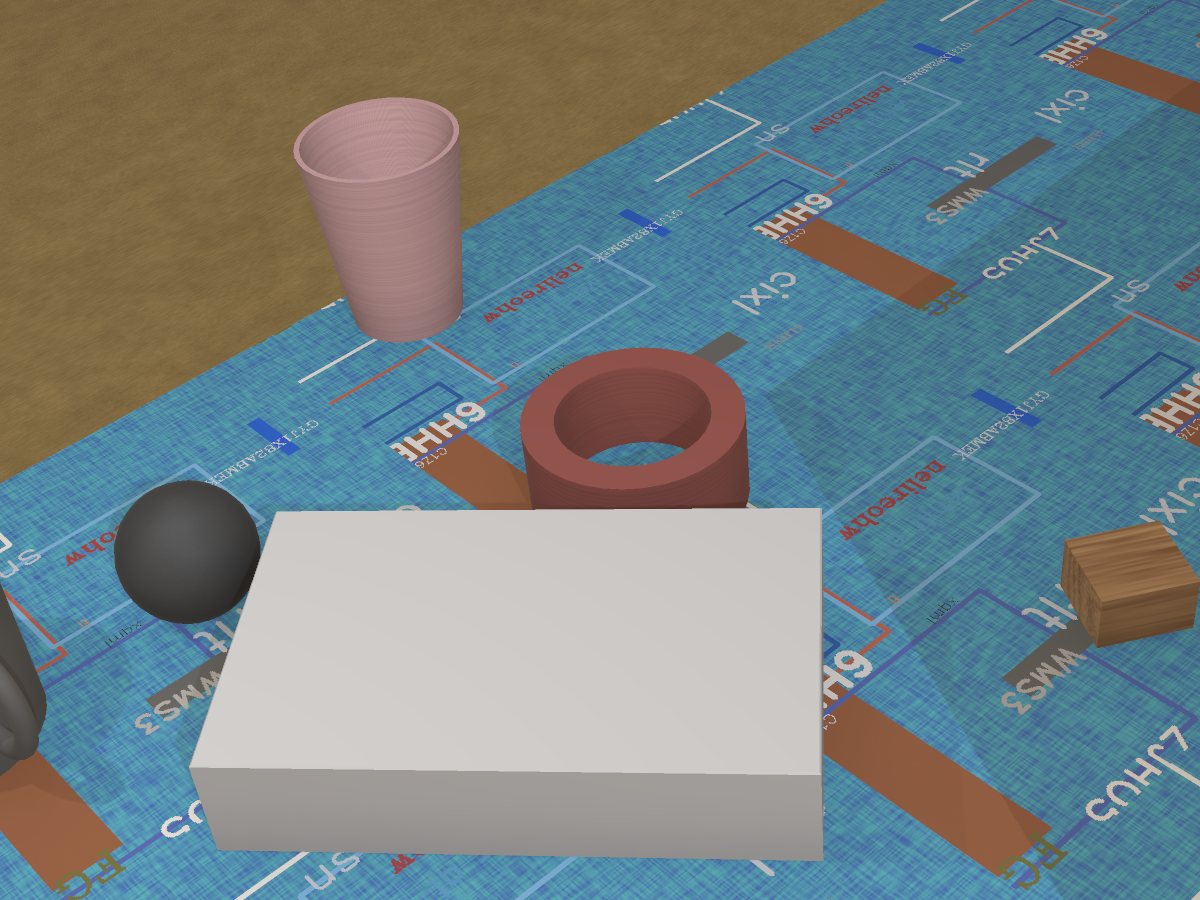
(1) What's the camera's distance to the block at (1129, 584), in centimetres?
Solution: 79.9 centimeters
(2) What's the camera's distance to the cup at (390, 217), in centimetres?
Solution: 97.2 centimeters
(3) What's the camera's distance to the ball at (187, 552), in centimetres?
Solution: 83.1 centimeters
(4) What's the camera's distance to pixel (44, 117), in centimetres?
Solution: 322.9 centimeters
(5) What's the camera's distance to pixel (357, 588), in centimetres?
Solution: 80.4 centimeters
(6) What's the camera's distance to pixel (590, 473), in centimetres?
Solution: 85.8 centimeters
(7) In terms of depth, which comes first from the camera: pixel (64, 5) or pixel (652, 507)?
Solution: pixel (652, 507)
